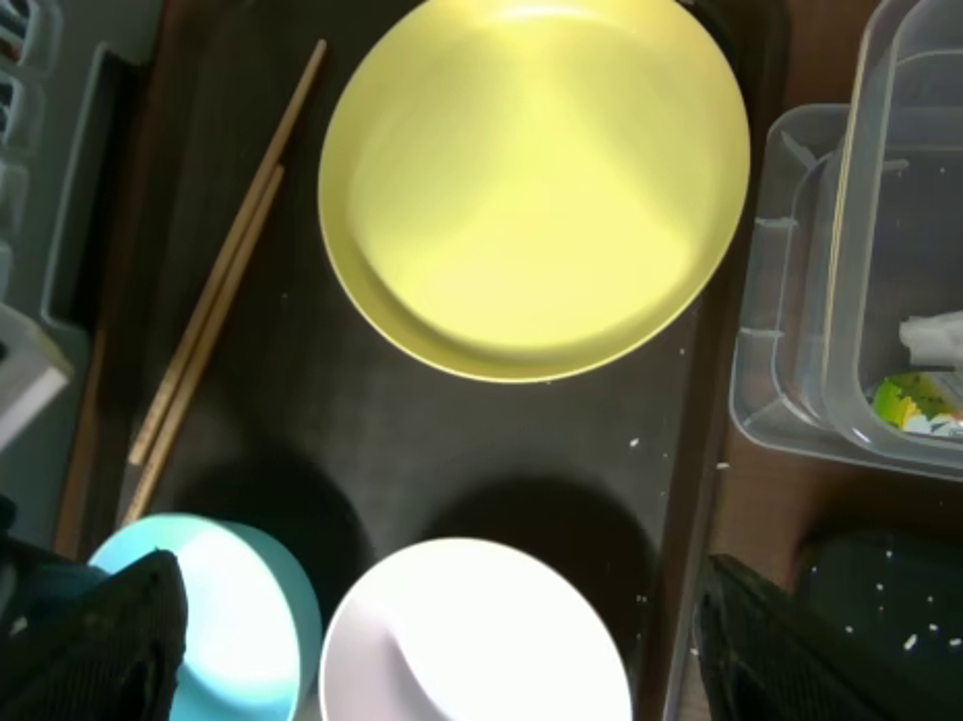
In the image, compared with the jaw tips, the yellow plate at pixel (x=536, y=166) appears higher.
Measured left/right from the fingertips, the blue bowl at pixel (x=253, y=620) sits 88 mm to the left.
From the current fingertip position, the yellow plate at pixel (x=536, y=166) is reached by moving 46 mm to the right, 28 mm up and 245 mm forward.
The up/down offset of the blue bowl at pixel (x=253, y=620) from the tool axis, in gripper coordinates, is 176 mm down.
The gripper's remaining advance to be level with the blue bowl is 173 mm.
